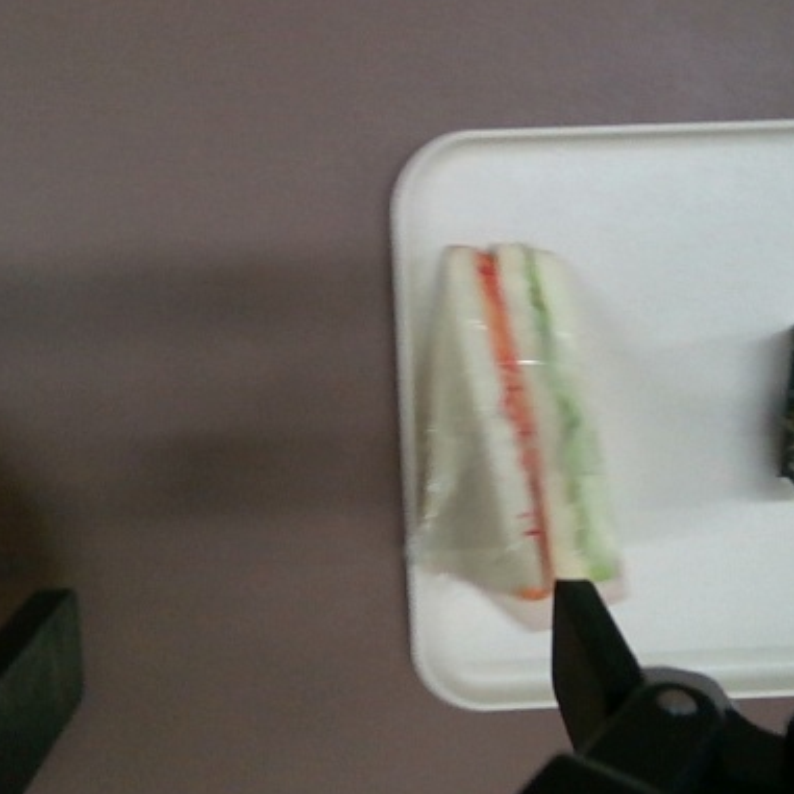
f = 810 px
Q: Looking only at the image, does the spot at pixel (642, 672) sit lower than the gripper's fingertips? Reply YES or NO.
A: YES
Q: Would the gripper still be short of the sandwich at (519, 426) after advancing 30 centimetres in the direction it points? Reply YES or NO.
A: NO
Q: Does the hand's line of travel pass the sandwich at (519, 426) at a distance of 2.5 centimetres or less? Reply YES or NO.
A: NO
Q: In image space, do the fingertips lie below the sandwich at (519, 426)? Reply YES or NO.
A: YES
